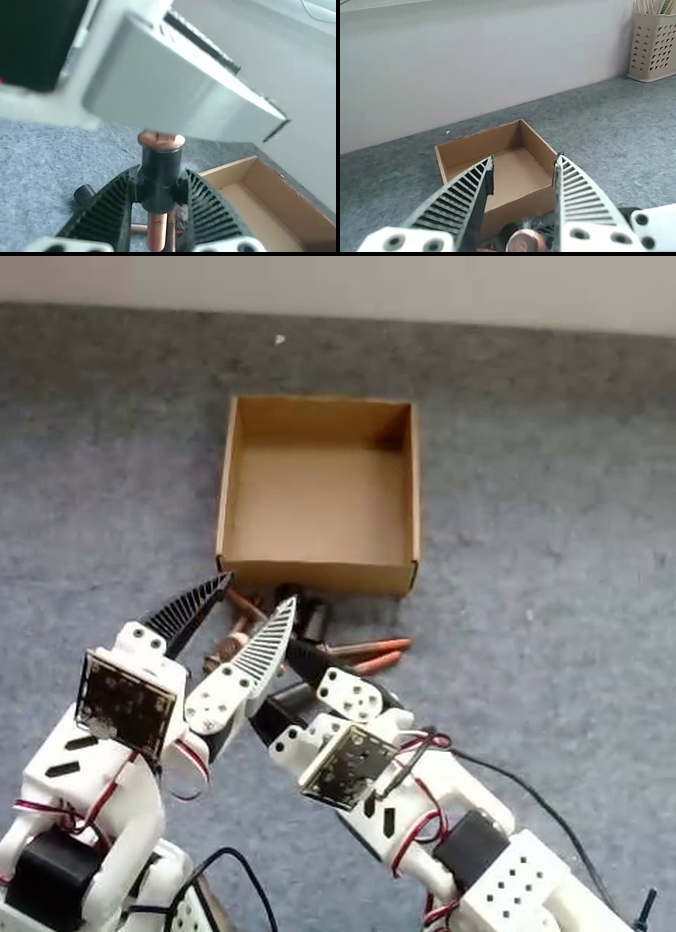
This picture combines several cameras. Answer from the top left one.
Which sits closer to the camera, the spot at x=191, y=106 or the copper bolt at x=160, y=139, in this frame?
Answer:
the spot at x=191, y=106
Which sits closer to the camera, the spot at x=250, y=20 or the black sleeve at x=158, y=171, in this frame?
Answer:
the black sleeve at x=158, y=171
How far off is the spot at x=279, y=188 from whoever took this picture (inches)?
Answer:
13.6 in
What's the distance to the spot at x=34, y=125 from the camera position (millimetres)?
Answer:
293 mm
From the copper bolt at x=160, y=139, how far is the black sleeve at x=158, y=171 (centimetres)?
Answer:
1.5 cm
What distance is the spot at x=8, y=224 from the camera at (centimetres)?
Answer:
19.2 cm
